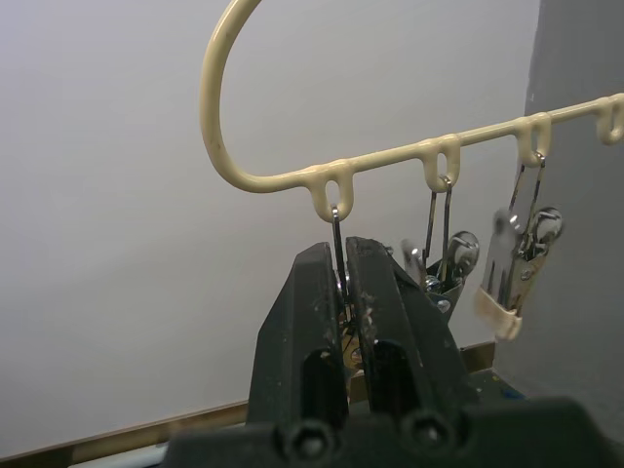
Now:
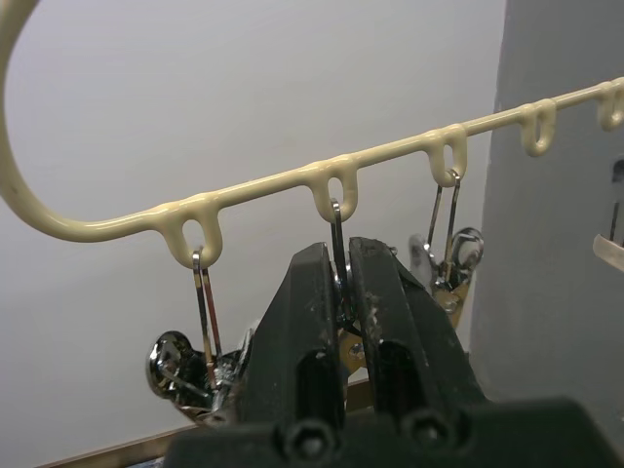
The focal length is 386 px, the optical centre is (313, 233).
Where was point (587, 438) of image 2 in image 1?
on the gripper
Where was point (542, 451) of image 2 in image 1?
on the gripper
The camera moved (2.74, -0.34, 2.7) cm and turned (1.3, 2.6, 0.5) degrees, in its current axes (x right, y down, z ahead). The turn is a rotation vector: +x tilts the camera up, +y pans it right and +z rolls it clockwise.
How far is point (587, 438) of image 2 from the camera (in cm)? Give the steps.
Match in image 1: it moves with the camera, so can't triangulate
Depth by eye ≈ 4.4 cm
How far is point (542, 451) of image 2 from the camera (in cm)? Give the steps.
Match in image 1: it moves with the camera, so can't triangulate
Depth by eye ≈ 4.3 cm
